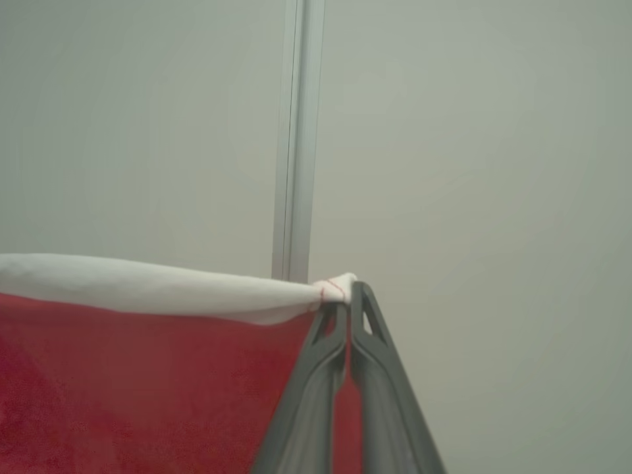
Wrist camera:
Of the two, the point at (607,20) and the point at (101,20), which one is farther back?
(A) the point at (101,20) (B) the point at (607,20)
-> (A) the point at (101,20)
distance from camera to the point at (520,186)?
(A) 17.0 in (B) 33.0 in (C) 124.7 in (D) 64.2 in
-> (A) 17.0 in
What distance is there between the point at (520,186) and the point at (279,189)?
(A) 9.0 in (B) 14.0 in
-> (B) 14.0 in
